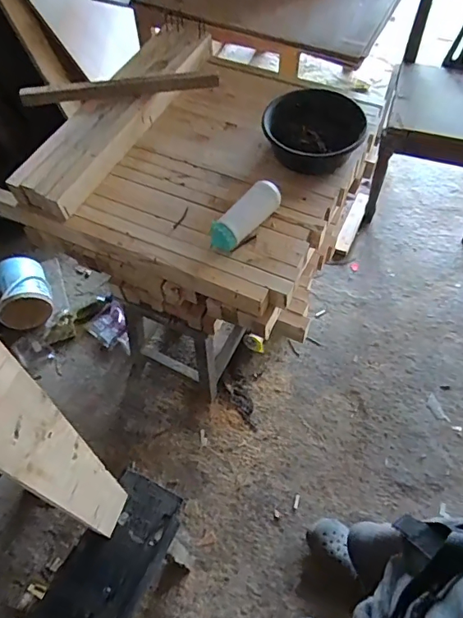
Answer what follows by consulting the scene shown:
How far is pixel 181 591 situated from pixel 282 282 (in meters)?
0.95

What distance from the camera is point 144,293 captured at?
118.2cm

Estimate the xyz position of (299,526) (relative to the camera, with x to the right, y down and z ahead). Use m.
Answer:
(0.202, 0.646, 1.378)

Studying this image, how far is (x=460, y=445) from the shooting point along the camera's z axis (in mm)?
1500

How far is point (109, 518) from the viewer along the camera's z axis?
625 millimetres

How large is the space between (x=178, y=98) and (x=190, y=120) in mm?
77

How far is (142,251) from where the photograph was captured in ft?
3.40

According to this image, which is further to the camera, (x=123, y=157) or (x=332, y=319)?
(x=332, y=319)

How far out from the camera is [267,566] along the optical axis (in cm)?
133.4

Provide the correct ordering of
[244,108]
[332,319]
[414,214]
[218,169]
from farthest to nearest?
1. [414,214]
2. [332,319]
3. [244,108]
4. [218,169]

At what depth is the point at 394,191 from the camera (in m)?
2.07

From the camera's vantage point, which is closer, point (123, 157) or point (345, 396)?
point (123, 157)

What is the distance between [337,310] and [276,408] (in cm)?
46.5

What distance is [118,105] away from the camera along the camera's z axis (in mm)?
1254

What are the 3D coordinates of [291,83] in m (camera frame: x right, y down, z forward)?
(0.175, -0.650, 1.357)

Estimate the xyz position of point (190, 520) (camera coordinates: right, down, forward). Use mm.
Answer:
(-124, 637, 1402)

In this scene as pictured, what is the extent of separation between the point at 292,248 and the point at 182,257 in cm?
24.0

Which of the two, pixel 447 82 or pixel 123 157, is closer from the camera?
pixel 123 157

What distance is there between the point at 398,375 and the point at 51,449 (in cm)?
143.2

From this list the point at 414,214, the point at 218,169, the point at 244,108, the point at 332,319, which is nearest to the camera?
the point at 218,169

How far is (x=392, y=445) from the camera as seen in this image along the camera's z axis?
1494 mm

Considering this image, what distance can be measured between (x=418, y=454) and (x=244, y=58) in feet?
6.01

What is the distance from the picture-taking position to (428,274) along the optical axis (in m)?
1.85
